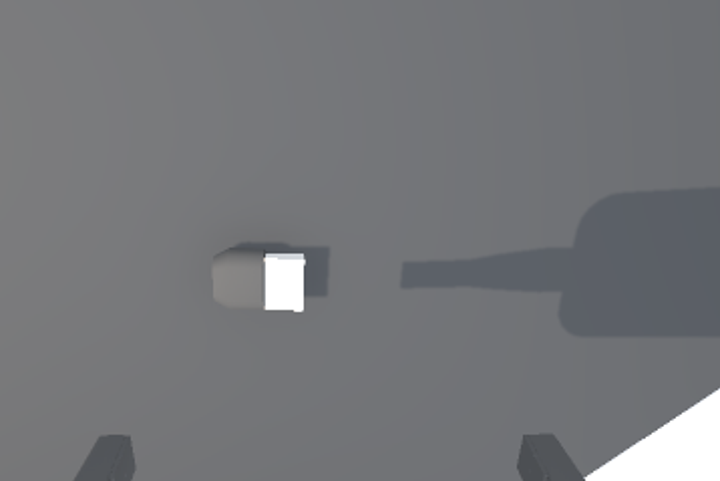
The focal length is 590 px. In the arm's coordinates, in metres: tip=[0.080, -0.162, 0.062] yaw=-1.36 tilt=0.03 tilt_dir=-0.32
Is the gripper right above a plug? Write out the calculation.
Plug: pixel (258, 280)
Where the gripper would land: (315, 286)
Error right in the image: about -0.022 m
Error up in the image: about 0.009 m
Image right, in the arm's axes = (cos(yaw), sin(yaw)) = (cos(-1.36), sin(-1.36)) = (0.209, -0.978)
Image up, in the arm's axes = (-sin(yaw), cos(yaw)) = (0.978, 0.209)
Move = error right * image right + error up * image up = -0.022 * (0.209, -0.978) + 0.009 * (0.978, 0.209) = (0.004, 0.023) m
New position = tip + move = (0.080, -0.162) + (0.004, 0.023) = (0.084, -0.139) m
Length of the move = sqrt(0.004^2 + 0.023^2) = 0.023 m
Lined up (within 0.02 m)? 0.023 >= 0.02, so no
